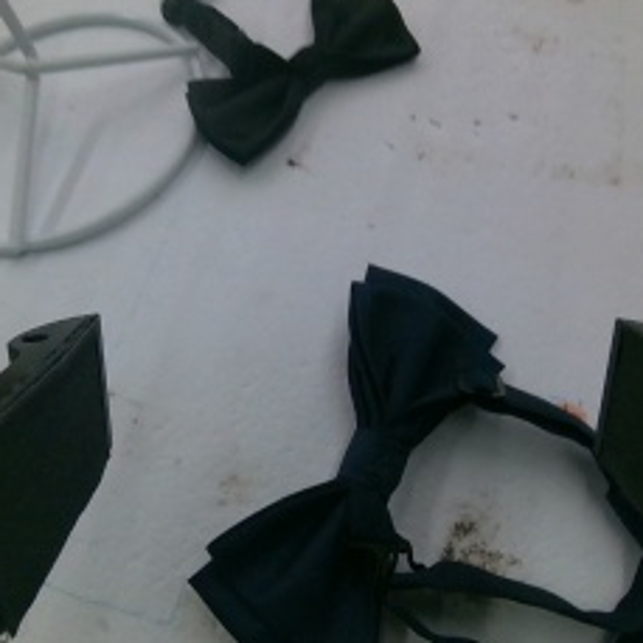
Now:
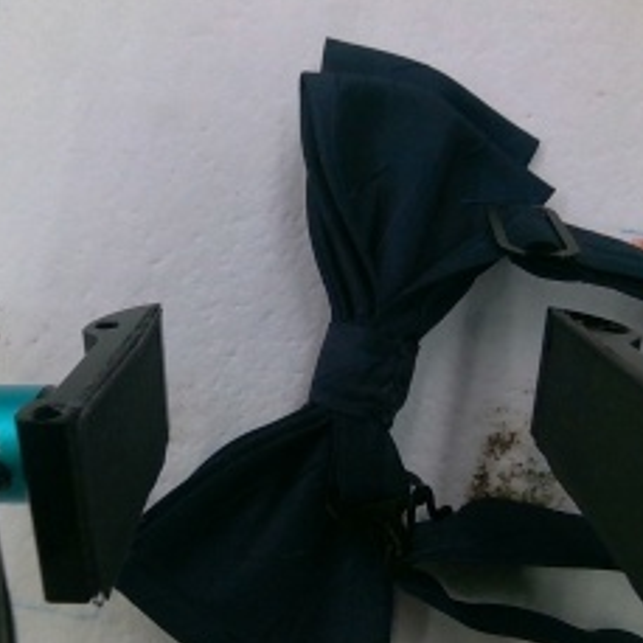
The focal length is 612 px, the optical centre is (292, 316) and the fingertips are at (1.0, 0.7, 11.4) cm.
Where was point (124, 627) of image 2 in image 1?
[189, 632]
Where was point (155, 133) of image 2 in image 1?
[257, 307]
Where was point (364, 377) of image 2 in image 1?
[373, 461]
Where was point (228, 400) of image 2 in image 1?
[283, 479]
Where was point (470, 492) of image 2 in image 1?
[440, 560]
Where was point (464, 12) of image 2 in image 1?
[455, 257]
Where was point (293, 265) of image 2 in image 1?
[335, 398]
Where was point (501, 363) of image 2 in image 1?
[467, 474]
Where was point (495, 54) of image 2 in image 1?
[473, 282]
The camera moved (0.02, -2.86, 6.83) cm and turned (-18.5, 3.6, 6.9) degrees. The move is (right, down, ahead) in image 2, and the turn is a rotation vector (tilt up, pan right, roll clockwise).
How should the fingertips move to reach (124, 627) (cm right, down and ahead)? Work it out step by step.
Match in image 1: (189, 632)
Lens distortion: small
Without the rotation = (189, 632) rotated by (18.5, -3.6, -6.9) degrees = (186, 424)
Disparity in y = 424 - 627 = -203 px
Pixels from centre = 424 - 316 = 108 px
Depth = (focal length × move down - pixels from centre × move ahead) / disparity = (612 × (-2.86) - 108 × 6.83) / (-203) = (-1750.32 - 737.64) / (-203) = -2487.96 / (-203) = 12.3 cm
Right of the camera = (x - centre x) × depth / focal length = (124 - 292) × 12.3 / 612 = -3.4 cm
Down from the camera = (y - centre y) × depth / focal length = (627 - 316) × 12.3 / 612 = 6.3 cm
Offset = (right, down, depth) - fingertips = (-3.4, 6.3, 12.3) - (1.0, 0.7, 11.4) = (-4.4, 5.6, 0.9) cm
Would closing now pinch that exact spot? no
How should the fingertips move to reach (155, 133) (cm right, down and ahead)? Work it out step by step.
Match in image 1: (257, 307)
Lens distortion: small
Without the rotation = (257, 307) rotated by (18.5, -3.6, -6.9) degrees = (201, 108)
Disparity in x = 201 - 155 = 46 px
Pixels from centre = 201 - 292 = -91 px
Depth = (focal length × move right - pixels from centre × move ahead) / disparity = (612 × 0.02 - (-91) × 6.83) / 46 = (12.24 - (-621.53)) / 46 = 633.77 / 46 = 13.8 cm
Right of the camera = (x - centre x) × depth / focal length = (155 - 292) × 13.8 / 612 = -3.1 cm
Down from the camera = (y - centre y) × depth / focal length = (133 - 316) × 13.8 / 612 = -4.1 cm
Offset = (right, down, depth) - fingertips = (-3.1, -4.1, 13.8) - (1.0, 0.7, 11.4) = (-4.1, -4.8, 2.4) cm
Would closing now pinch that exact spot? no
